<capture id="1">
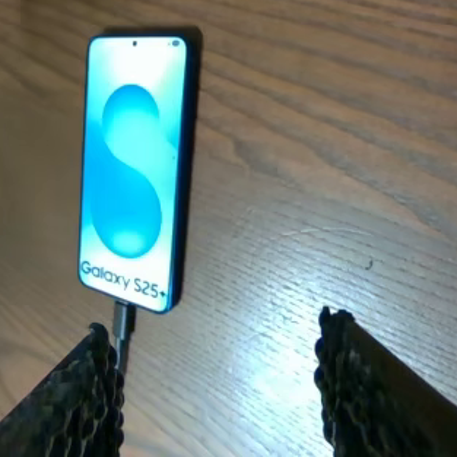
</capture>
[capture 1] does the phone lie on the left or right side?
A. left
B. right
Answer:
A
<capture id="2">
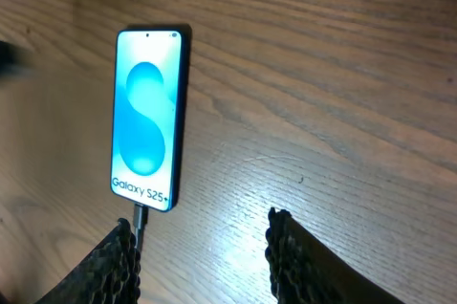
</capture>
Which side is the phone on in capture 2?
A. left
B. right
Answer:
A
